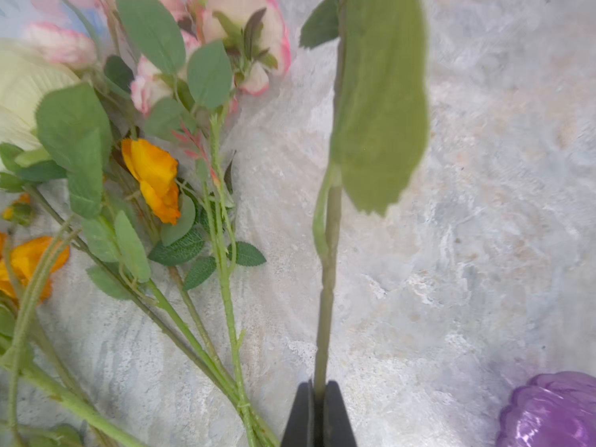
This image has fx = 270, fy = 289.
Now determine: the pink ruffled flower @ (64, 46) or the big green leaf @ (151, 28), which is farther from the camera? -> The pink ruffled flower is further away.
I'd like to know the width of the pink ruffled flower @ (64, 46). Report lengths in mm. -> I'd put it at 28 mm.
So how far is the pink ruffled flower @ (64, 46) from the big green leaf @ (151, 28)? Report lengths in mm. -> approx 101 mm
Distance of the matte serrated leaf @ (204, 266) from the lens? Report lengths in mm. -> Estimated at 215 mm.
